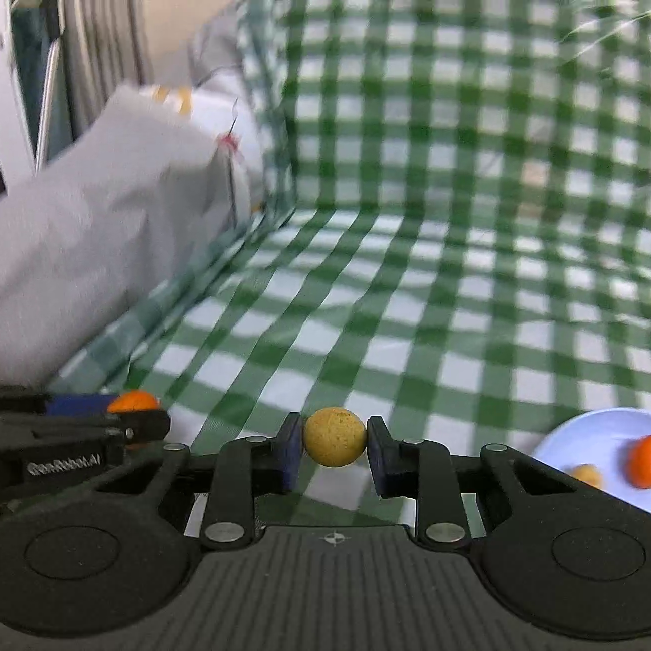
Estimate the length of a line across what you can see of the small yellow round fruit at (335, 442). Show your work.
Actual size ≈ 2.3 cm
Opposite edges: (335, 406), (335, 466)
Apparent size = 466 - 406 = 60 px
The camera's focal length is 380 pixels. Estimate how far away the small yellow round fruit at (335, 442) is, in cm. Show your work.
Distance from the camera = focal length * actual size / apparent size = 380 * 2.3 / 60 = 14.6 cm
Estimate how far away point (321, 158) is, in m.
0.469
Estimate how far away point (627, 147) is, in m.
0.319
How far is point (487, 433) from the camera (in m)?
0.245
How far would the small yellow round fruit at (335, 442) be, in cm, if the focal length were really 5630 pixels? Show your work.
Distance from the camera = focal length * actual size / apparent size = 5630 * 2.3 / 60 = 215.8 cm
